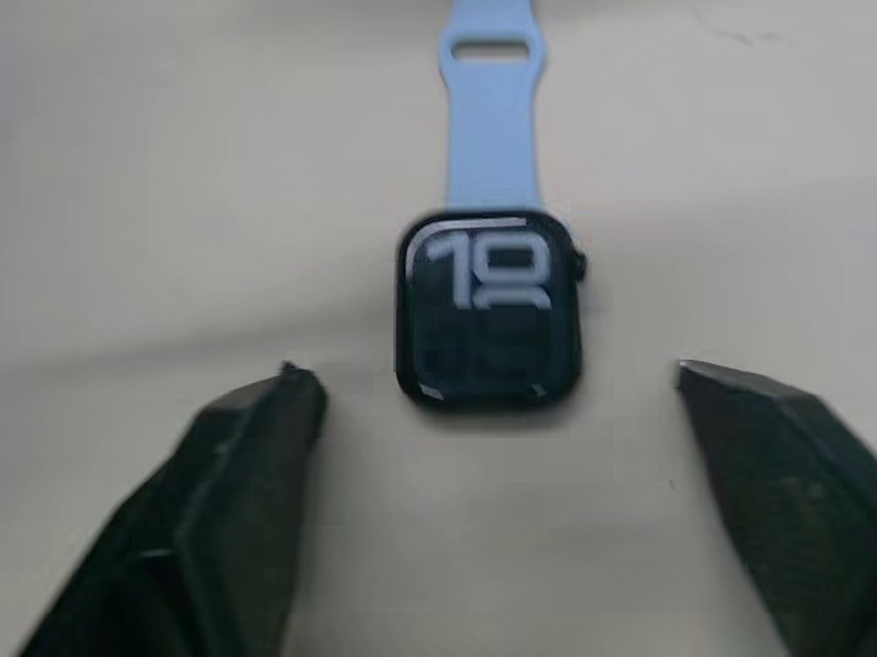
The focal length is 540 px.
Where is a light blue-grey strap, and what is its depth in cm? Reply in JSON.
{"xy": [491, 158], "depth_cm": 11.9}
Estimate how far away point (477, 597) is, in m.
0.086
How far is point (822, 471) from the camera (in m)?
0.063
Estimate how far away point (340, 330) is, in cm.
10.4
